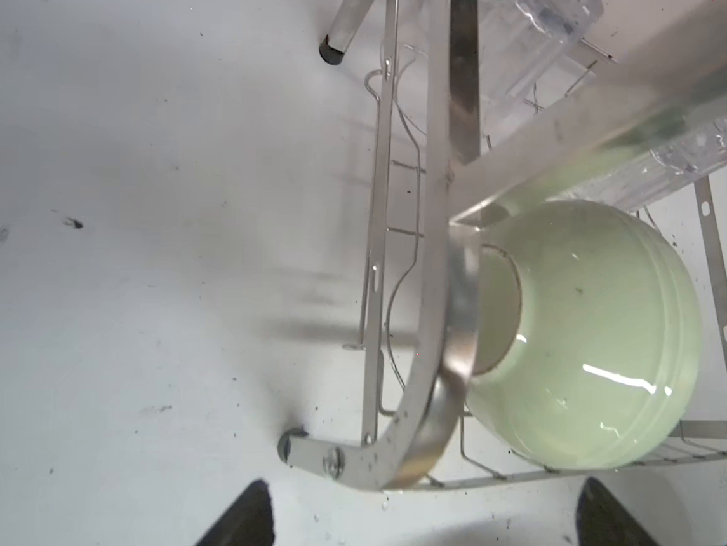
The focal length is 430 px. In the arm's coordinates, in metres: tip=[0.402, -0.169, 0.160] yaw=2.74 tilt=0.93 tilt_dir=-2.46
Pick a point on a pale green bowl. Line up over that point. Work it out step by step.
Pale green bowl: pixel (587, 356)
Going straight down, the gripper lands at: (257, 449)
Offset right in the image ≈ 0.067 m
Offset up in the image ≈ 0.033 m
Image right, in the arm's axes = (cos(yaw), sin(yaw)) = (cos(2.74), sin(2.74)) = (-0.920, 0.391)
Image up, in the arm's axes = (-sin(yaw), cos(yaw)) = (-0.391, -0.920)
Move = offset right × image right + offset up × image up = 0.067 × (-0.920, 0.391) + 0.033 × (-0.391, -0.920) = (-0.075, -0.004) m
New position = tip + move = (0.402, -0.169) + (-0.075, -0.004) = (0.327, -0.173) m
Length of the move = √((-0.075)² + (-0.004)²) = 0.075 m
Lined up before the move (within 0.02 m)? 0.075 ≥ 0.02, so no
